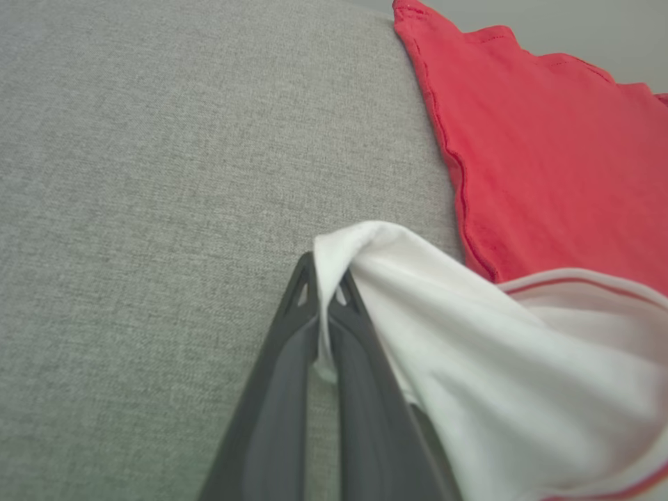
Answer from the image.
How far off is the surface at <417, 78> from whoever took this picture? 8.7 inches.
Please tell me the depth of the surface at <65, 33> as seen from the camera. 6.6 inches.
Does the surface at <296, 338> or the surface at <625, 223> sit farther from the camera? The surface at <625, 223>.
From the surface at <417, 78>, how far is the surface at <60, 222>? 8.4 inches.
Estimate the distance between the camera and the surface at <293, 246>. 5.2 inches.
